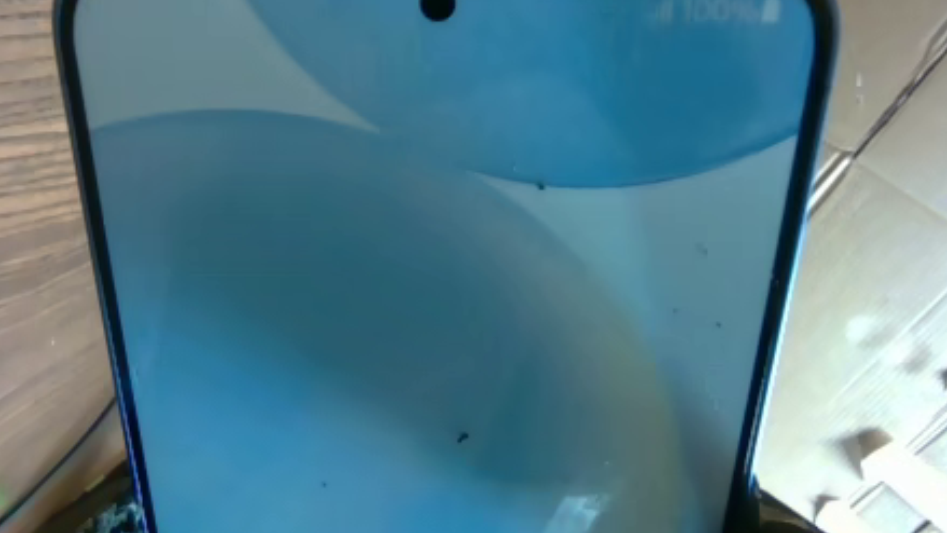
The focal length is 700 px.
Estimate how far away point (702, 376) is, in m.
0.08
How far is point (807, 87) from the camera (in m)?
0.07
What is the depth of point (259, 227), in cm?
7.2
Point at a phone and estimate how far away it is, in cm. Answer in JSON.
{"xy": [445, 149], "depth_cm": 6.8}
